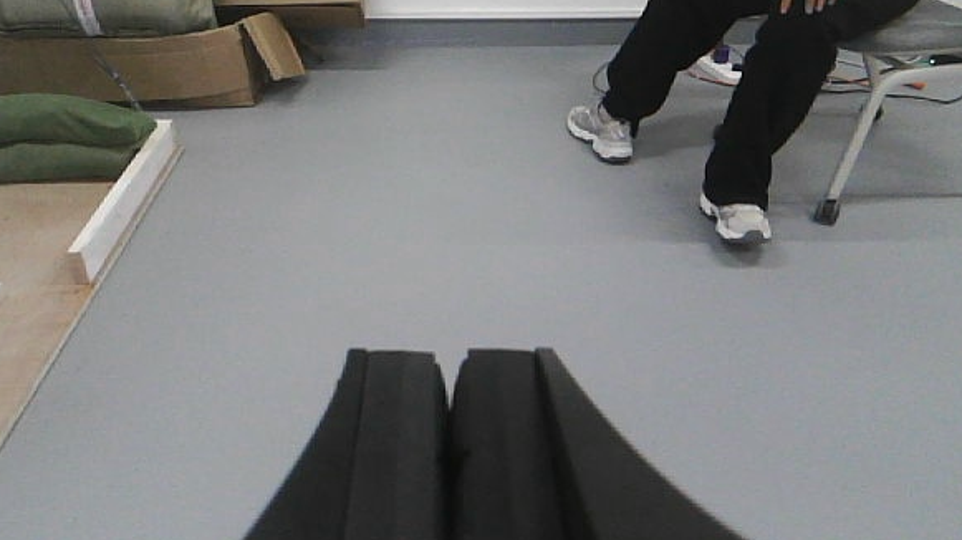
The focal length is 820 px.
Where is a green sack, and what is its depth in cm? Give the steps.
Location: (14, 118)
Endpoints: (48, 140), (49, 94)
Size in the image = √((49 − 48)² + (140 − 94)²) = 46 px
Real size ≈ 11.9 cm
Distance = focal length × real size / size in the image = 820 × 11.9 / 46 = 212.1 cm
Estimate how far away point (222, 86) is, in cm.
251.1
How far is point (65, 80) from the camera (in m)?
2.488
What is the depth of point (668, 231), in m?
1.914
